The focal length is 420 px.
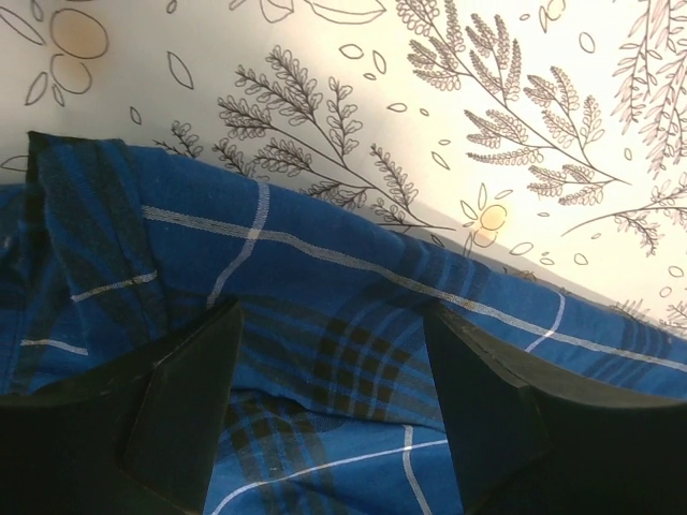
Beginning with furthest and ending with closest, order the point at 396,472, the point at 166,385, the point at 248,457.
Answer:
the point at 396,472, the point at 248,457, the point at 166,385

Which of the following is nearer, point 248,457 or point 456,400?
point 456,400

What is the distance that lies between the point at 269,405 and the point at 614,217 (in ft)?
0.507

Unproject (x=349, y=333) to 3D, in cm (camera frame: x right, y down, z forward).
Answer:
(0.5, 2.7, 16.0)

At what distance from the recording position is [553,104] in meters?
0.138

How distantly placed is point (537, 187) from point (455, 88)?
0.051 m

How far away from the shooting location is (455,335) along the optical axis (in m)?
0.113

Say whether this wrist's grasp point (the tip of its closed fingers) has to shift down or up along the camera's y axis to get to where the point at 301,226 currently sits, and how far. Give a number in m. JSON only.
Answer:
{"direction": "up", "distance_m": 0.027}

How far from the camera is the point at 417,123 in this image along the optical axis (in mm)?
132

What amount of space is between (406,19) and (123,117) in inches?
3.27

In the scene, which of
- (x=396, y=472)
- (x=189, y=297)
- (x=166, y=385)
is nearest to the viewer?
(x=166, y=385)

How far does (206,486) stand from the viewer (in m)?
0.115

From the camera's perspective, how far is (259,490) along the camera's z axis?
0.561 feet

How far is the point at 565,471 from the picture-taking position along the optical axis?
0.199ft

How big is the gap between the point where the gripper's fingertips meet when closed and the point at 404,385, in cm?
5.0

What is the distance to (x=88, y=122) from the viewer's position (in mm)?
114

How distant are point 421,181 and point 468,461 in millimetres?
86

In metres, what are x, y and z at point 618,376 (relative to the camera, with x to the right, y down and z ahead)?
(0.134, 0.054, 0.197)

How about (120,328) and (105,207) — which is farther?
(120,328)

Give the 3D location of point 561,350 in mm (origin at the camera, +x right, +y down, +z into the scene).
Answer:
(94, 37, 173)

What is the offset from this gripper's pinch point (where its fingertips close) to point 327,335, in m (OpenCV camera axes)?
(-0.001, 0.010, 0.009)

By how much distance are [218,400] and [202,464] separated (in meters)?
0.018

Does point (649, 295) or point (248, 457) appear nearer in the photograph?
point (248, 457)

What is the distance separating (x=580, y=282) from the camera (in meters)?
0.182

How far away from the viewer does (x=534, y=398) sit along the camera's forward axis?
70mm

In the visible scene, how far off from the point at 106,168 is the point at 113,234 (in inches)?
0.61

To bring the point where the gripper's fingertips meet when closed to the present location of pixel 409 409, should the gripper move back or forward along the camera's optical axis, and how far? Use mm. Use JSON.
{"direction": "forward", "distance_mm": 25}
